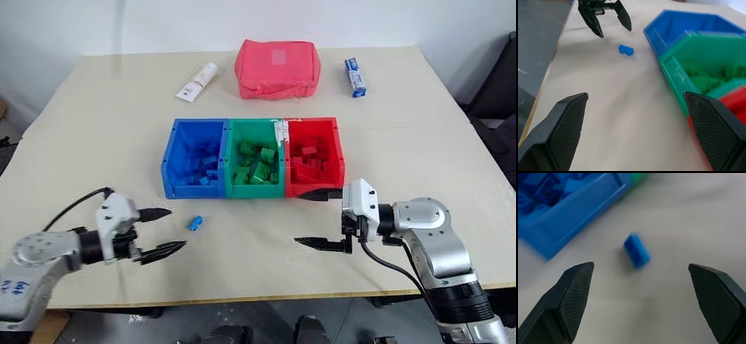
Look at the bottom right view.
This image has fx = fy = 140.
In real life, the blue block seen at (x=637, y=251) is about 34 mm long.
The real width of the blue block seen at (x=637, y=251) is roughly 21 mm.
